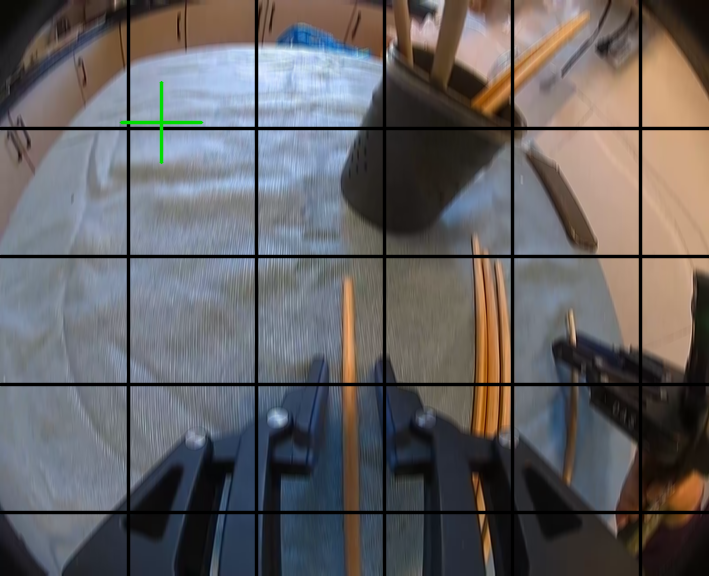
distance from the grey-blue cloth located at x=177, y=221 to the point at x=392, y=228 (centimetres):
13.5
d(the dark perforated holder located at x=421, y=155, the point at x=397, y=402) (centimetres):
10.9
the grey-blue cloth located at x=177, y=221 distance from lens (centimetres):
13.5
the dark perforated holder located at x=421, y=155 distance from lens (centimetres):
11.5
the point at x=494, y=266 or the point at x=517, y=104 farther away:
point at x=517, y=104
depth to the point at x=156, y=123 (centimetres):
16.0
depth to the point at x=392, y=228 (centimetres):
16.8
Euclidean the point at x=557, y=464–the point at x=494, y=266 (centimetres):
17.3
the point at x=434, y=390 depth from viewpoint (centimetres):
13.9
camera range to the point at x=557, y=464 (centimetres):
13.8
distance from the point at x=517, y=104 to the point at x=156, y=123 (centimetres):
45.8
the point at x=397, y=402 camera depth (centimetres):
9.1
